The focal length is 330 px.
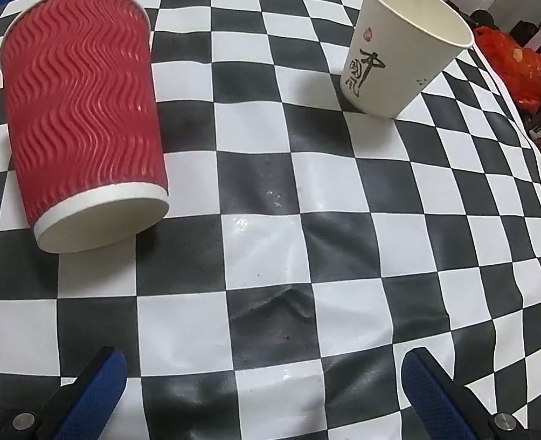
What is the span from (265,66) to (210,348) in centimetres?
18.4

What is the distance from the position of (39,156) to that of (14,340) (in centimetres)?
9.5

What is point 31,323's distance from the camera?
126 mm

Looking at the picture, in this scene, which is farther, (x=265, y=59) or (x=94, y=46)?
(x=265, y=59)

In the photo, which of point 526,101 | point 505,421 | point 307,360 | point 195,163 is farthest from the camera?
point 526,101

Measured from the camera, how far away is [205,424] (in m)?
0.128

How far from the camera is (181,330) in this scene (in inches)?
5.61

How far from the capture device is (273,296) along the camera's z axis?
158mm

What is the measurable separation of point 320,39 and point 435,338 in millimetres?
236

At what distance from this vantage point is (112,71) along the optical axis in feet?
0.367

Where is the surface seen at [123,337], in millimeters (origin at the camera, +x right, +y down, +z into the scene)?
(-68, 53, 135)

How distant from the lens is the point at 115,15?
11.7 centimetres

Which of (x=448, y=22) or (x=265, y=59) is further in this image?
(x=265, y=59)

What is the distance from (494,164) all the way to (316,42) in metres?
0.182

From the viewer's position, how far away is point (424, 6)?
0.169 metres

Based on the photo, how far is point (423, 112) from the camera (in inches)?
9.42

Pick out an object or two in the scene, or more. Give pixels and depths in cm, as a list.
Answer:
- checkered cloth [320, 267]: 16.9 cm

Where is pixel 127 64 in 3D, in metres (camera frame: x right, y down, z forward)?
(-0.058, -0.066, 0.119)
